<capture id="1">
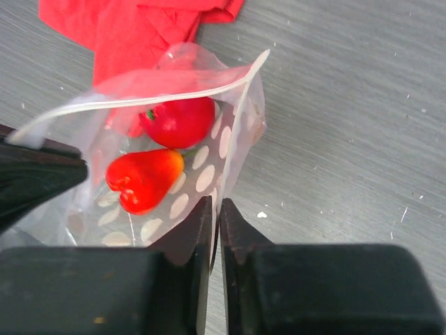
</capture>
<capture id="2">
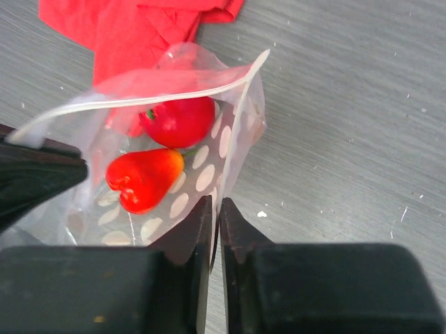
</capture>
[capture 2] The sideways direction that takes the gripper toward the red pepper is left.
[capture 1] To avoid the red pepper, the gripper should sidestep right.
